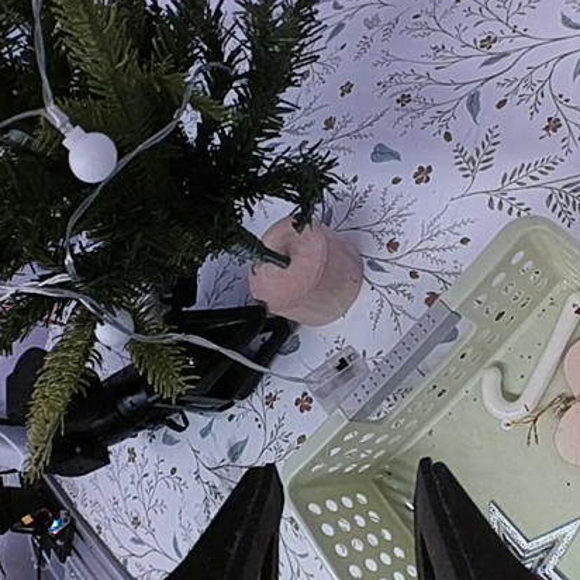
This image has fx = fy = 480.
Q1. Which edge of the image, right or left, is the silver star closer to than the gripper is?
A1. right

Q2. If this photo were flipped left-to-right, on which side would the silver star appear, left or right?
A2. left

